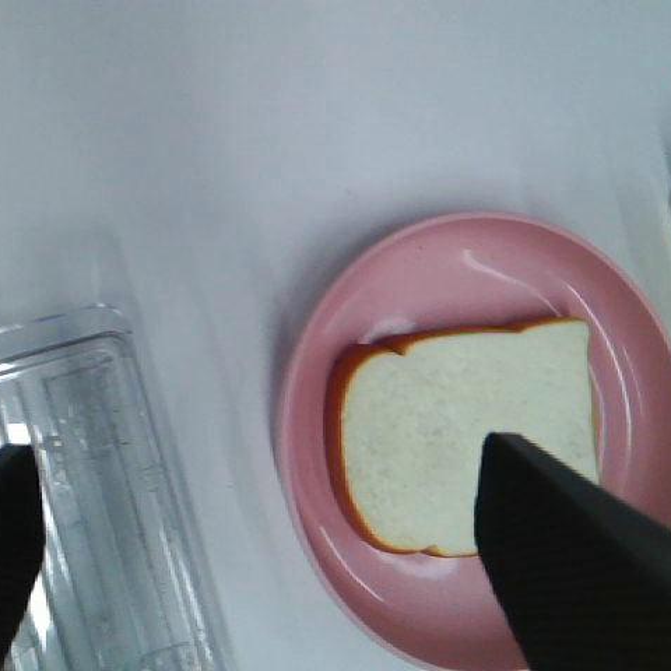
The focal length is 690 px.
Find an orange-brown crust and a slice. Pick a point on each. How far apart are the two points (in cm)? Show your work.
Orange-brown crust: at (352, 355), depth ≈ 32.2 cm
Slice: at (415, 401), depth ≈ 31.5 cm
Offset in the image plane ≈ 3.4 cm
Depth offset = 32.2 - 31.5 = 0.7 cm
Straight-line distance = sqrt(offset in the image plane^2 + depth offset^2) = sqrt(3.4^2 + 0.7^2) = 3.5 cm
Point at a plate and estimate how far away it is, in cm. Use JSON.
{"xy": [474, 269], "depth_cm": 34.4}
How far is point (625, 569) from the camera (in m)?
0.08
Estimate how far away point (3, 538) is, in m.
0.10
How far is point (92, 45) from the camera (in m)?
0.31
